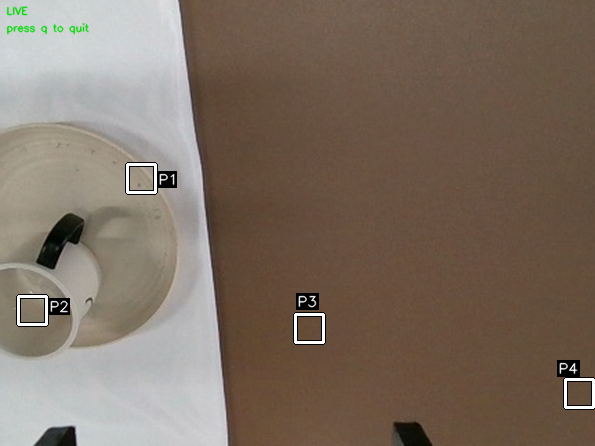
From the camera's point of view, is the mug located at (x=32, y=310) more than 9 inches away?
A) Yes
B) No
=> A)
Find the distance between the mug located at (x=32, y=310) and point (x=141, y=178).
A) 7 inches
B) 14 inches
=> A)
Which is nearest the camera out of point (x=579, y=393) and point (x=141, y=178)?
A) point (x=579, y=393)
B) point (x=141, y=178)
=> B)
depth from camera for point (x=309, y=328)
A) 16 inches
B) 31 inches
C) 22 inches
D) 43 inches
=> C)
